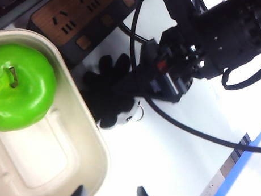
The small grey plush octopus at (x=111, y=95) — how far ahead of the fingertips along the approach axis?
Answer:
About 18.3 centimeters
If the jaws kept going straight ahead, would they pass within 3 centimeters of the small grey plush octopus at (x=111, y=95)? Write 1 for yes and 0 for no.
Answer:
0
